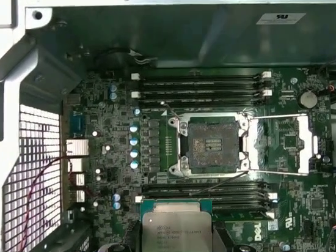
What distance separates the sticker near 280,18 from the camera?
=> 18.0 centimeters
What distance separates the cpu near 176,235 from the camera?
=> 14.5 centimeters
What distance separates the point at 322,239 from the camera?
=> 28.1 centimeters
